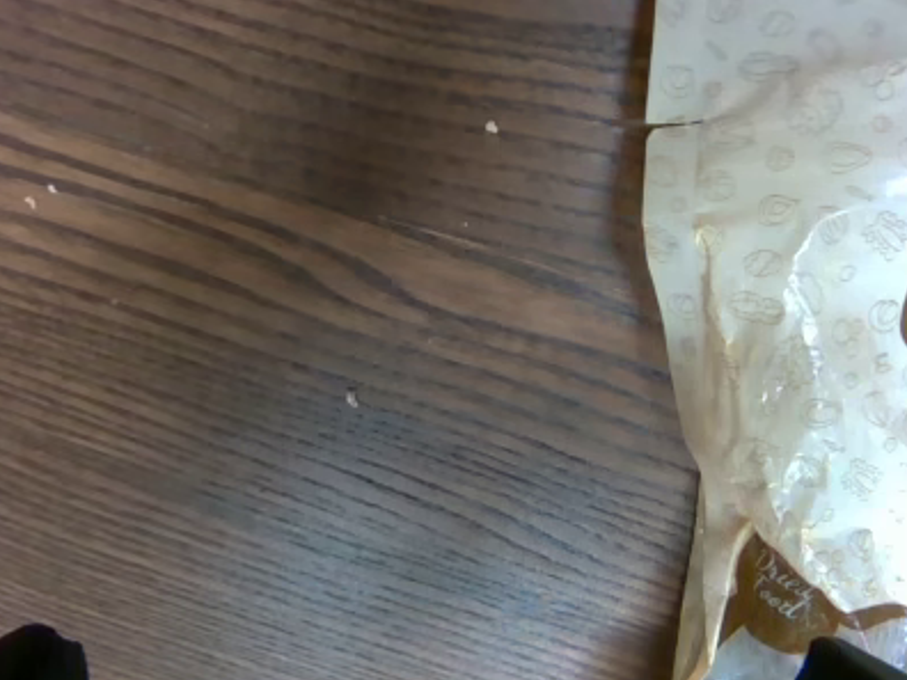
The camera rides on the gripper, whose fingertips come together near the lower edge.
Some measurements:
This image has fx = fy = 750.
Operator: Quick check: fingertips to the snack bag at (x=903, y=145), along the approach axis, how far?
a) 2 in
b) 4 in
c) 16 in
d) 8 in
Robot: a
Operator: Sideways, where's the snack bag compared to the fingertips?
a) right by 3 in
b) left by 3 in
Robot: a
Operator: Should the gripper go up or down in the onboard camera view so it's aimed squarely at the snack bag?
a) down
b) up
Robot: b
